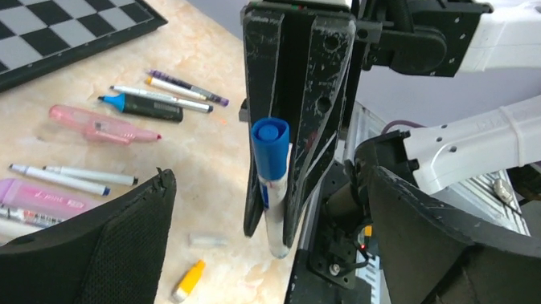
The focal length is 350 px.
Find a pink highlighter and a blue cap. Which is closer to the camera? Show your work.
Pink highlighter: pixel (30, 196), depth ≈ 29.2 cm
Blue cap: pixel (272, 127), depth ≈ 15.4 cm
Comparison: 15.4 < 29.2
Closer: blue cap
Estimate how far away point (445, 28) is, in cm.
24.7
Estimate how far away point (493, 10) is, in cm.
24.8
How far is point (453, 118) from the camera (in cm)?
70.2
